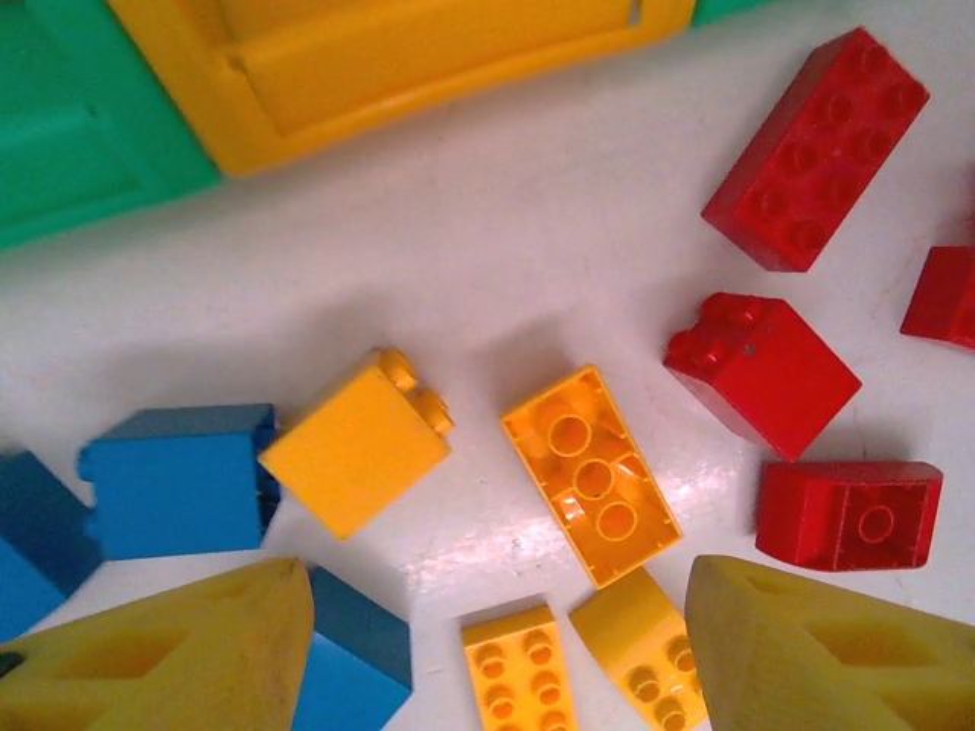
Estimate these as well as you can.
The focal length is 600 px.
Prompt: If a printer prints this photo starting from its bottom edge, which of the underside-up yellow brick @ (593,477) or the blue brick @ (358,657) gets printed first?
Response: the blue brick

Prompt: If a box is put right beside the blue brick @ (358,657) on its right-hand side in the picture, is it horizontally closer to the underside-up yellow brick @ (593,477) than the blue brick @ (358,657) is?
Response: yes

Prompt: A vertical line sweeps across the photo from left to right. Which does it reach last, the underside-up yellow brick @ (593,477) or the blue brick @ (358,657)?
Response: the underside-up yellow brick

